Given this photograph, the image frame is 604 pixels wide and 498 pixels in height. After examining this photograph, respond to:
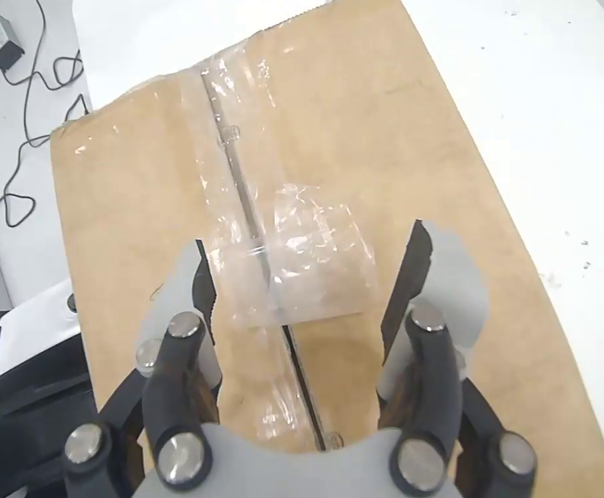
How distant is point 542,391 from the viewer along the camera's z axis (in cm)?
12.9

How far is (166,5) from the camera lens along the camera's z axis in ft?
1.314

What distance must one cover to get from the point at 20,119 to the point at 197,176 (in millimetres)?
1546

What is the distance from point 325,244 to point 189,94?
0.118 m

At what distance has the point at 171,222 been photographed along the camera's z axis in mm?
174

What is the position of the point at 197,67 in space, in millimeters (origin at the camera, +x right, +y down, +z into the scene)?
(-62, -106, 180)

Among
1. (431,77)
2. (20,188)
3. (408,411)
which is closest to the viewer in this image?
(408,411)

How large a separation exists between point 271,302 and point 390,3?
0.174 meters

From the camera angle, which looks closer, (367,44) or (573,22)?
(367,44)

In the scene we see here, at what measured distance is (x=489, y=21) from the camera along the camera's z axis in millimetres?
316

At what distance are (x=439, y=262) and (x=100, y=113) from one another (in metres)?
0.215

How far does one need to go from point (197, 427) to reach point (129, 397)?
0.032m

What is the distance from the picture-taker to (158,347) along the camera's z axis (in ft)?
0.277

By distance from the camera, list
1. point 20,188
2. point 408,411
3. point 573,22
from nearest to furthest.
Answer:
point 408,411
point 573,22
point 20,188

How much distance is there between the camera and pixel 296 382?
169 mm

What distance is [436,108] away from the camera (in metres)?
0.152

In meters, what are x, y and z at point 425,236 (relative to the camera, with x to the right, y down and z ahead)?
(0.039, -0.004, 0.101)

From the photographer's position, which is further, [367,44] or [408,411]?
[367,44]

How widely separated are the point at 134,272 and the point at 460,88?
0.345 m

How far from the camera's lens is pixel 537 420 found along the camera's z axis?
0.424 ft

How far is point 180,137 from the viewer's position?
178mm

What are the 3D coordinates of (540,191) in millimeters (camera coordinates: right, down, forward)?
(227, -55, 287)

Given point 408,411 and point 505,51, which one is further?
point 505,51
